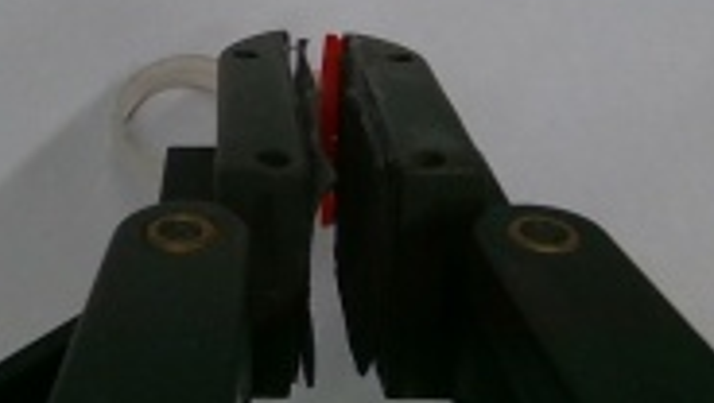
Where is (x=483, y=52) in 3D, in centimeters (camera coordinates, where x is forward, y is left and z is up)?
(13.8, -2.0, 2.4)

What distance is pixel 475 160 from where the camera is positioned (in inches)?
3.21

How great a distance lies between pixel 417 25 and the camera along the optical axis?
13.5 cm

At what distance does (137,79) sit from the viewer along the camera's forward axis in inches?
4.70

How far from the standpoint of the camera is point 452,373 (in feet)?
0.279

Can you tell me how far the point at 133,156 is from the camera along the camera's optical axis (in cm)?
11.7

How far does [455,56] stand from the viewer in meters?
0.136

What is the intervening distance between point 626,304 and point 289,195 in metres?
0.031

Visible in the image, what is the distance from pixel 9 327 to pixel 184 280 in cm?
5.3

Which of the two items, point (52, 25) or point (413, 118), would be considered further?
point (52, 25)

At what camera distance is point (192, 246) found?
0.072m

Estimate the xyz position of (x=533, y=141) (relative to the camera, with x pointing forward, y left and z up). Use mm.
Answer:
(138, -28, 10)

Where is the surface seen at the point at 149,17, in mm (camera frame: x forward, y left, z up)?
(121, 31, 27)

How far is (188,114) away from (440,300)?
55mm

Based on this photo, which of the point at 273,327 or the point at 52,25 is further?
the point at 52,25

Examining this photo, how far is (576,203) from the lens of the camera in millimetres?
138

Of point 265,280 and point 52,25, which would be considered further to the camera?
point 52,25

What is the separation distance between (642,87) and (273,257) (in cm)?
8.9

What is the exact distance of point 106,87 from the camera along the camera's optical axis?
11.8 cm

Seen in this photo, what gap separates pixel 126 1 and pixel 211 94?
19 mm

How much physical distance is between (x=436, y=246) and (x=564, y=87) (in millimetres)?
70
